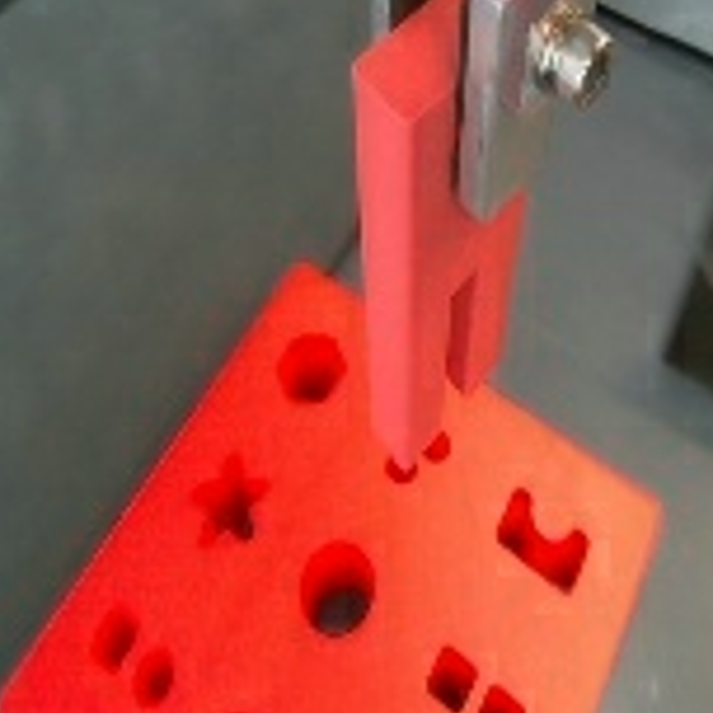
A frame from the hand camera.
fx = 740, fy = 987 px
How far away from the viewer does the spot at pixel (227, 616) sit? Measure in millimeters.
It's 360 mm away.

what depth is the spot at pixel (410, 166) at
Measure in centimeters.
12.6 cm from the camera.

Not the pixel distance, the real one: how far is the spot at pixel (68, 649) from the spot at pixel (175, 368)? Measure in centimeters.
approx 12.6 cm

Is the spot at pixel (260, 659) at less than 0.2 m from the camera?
No.

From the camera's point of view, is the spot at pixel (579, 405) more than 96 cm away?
No.

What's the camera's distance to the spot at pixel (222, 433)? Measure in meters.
0.400 m.

